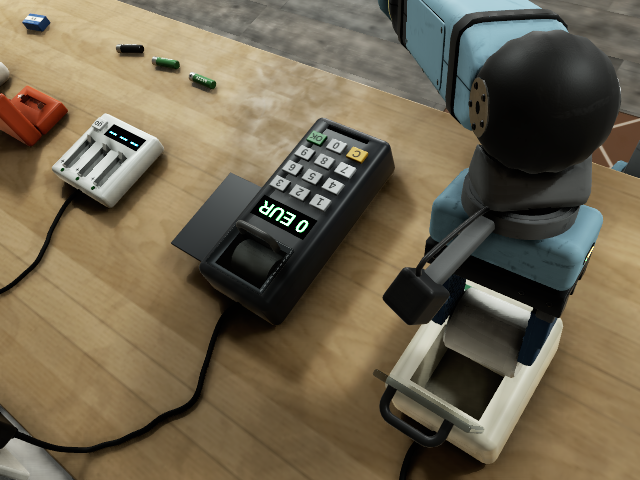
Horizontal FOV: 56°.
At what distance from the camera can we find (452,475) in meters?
0.56

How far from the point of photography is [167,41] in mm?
1005

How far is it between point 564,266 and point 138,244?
0.59 metres

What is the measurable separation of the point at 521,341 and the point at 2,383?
61.9 cm

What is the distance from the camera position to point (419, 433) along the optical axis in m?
0.45

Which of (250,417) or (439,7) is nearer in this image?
(439,7)

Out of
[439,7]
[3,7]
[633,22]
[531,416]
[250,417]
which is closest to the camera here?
[439,7]

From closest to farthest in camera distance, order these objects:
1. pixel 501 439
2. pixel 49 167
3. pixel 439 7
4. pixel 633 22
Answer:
pixel 439 7 < pixel 501 439 < pixel 49 167 < pixel 633 22

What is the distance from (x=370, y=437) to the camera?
1.945 ft

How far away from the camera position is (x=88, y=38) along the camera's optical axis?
1.06m

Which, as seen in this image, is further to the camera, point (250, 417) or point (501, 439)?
point (250, 417)

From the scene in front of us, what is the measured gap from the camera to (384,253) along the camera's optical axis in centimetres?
69.6

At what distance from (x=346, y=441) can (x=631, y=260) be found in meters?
0.35

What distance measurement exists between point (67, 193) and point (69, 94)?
0.22 m

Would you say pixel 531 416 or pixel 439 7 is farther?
pixel 531 416

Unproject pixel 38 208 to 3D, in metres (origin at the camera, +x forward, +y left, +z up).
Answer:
(0.873, 0.410, 0.046)

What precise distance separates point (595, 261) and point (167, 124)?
61.6 centimetres

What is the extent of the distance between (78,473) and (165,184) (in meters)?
0.38

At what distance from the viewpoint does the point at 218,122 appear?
875 millimetres

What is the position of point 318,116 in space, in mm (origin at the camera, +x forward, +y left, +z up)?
(833, 2, 172)

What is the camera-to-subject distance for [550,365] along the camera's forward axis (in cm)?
58.7

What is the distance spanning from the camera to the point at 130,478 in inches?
24.82

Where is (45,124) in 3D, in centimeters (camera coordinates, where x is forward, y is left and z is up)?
(94.2, 43.1, 18.1)
